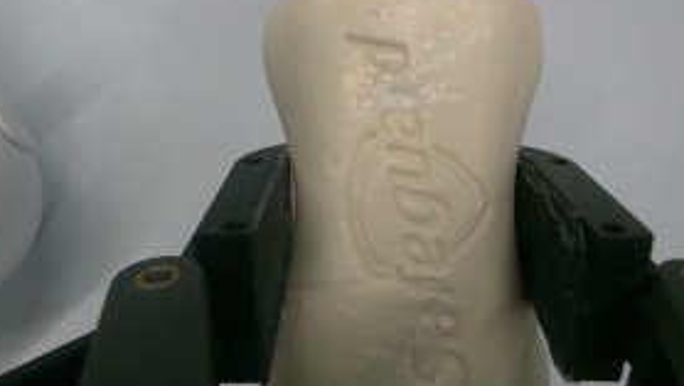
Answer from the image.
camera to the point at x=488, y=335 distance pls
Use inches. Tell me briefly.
In this image, the depth of the point at x=488, y=335 is roughly 3 in.
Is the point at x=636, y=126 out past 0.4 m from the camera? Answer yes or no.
no
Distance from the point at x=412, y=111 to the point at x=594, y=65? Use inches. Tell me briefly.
Between the point at x=594, y=65 and the point at x=412, y=111, the distance is 6 in.
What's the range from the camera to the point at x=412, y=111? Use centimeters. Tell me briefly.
In camera coordinates, the point at x=412, y=111 has a depth of 8 cm.
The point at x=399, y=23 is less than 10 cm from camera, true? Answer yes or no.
yes
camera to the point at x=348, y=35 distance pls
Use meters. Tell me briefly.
The distance between the lens and the point at x=348, y=35 is 0.08 m.
